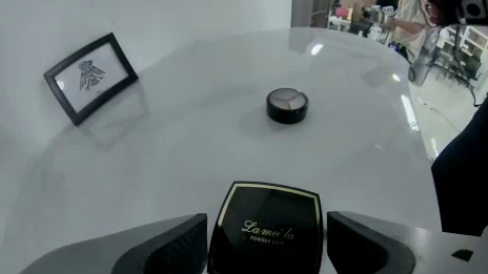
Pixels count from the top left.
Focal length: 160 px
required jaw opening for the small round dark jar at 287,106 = 5cm
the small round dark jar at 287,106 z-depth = 17cm
